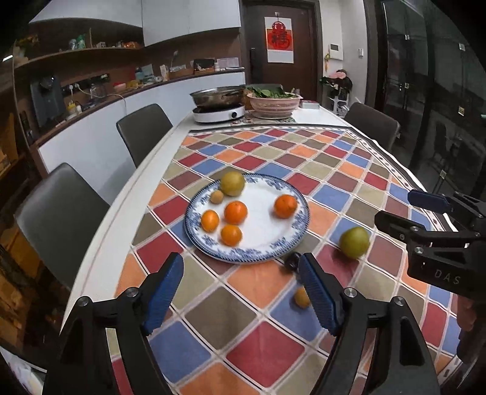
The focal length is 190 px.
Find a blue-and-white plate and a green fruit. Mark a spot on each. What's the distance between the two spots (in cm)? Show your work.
Blue-and-white plate: at (269, 236), depth ≈ 29.2 cm
Green fruit: at (355, 240), depth ≈ 22.5 cm
Gap across the image ≈ 11.6 cm
Depth gap = 29.2 - 22.5 = 6.7 cm
Straight-line distance = √(gap across the image² + depth gap²) = √(11.6² + 6.7²) = 13.4 cm
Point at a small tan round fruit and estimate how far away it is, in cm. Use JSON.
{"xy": [301, 298], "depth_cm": 19.7}
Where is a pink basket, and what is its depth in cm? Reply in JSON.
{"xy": [274, 107], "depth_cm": 70.9}
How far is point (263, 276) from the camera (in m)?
0.25
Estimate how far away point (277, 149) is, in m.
0.53
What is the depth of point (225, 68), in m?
1.68
